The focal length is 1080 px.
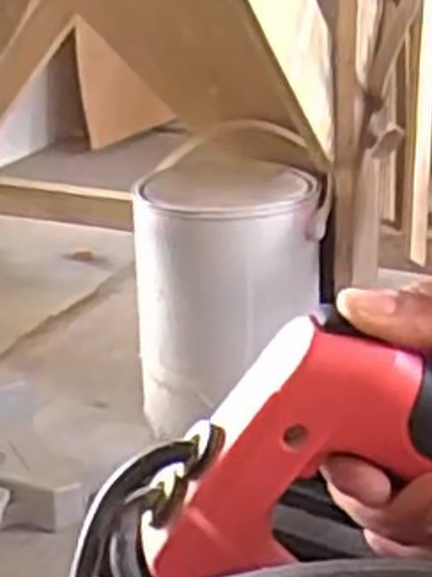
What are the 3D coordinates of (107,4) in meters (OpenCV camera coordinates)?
(-0.112, -0.292, 1.094)

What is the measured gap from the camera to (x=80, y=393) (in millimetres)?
1098

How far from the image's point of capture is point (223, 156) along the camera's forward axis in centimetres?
105.1

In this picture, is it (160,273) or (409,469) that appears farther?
(160,273)

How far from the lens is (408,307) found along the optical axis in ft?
1.11

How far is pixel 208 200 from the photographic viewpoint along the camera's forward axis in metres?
0.96

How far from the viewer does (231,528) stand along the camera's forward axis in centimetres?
34.2

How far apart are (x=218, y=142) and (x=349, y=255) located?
18.2 centimetres

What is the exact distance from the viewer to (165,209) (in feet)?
3.03

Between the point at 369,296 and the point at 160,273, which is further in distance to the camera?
the point at 160,273

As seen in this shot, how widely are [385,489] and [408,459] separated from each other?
12mm

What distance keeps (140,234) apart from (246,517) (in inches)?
25.86

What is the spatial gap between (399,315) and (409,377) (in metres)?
0.02

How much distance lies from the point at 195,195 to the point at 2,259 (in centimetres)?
54.6

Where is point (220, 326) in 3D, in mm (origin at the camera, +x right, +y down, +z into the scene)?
(4, 33, 955)

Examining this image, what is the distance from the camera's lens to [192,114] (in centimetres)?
107.7

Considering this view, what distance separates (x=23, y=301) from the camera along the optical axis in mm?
1335

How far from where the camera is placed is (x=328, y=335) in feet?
1.10

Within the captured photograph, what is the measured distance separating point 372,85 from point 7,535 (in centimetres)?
48.5

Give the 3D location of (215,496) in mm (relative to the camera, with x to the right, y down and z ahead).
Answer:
(0, 65, 340)
